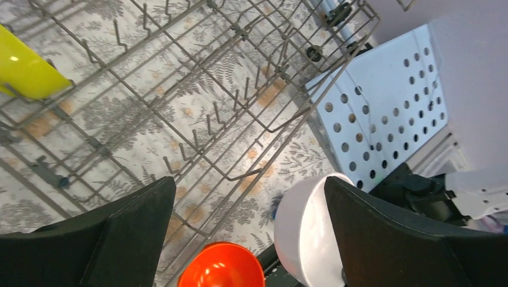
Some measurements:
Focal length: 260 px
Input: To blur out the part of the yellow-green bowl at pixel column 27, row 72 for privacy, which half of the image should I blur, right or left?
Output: left
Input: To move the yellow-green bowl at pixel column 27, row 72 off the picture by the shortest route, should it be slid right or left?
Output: left
